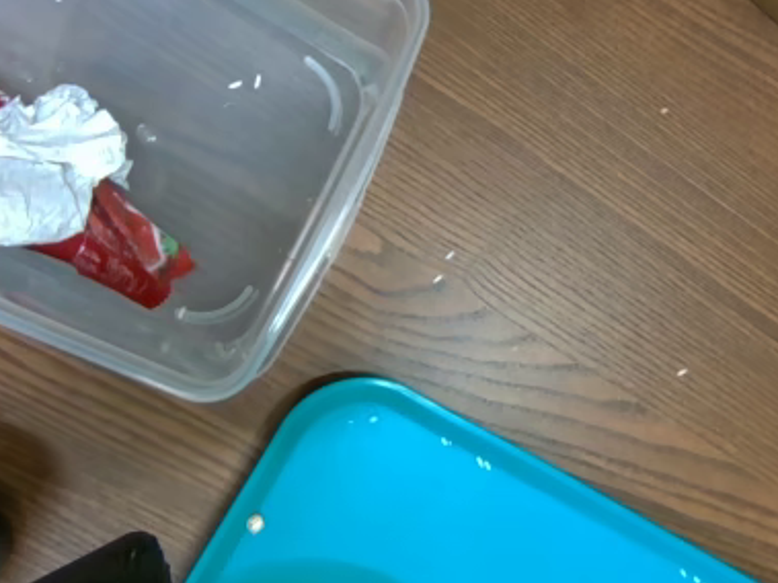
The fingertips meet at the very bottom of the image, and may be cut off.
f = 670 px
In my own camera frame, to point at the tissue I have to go up.
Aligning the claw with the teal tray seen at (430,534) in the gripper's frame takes 33 mm left and 191 mm down.
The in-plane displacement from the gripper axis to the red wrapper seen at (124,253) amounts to 163 mm left and 26 mm down.
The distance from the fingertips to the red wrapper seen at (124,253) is 268 mm.
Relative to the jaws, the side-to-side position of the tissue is 195 mm left.
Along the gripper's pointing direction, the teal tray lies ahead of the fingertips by 213 mm.
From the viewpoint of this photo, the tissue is 264 mm away.
